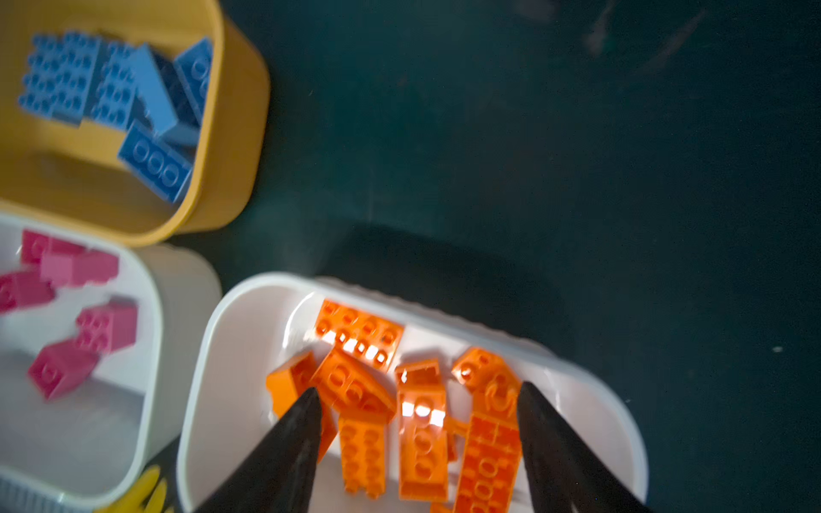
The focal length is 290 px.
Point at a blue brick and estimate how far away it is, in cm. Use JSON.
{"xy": [158, 164], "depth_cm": 22.0}
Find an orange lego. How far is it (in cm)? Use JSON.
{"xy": [366, 335], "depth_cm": 20.0}
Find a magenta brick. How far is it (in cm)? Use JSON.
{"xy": [107, 323], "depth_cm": 23.6}
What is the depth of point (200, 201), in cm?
18.2
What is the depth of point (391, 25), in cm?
21.7
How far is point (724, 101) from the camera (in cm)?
18.8
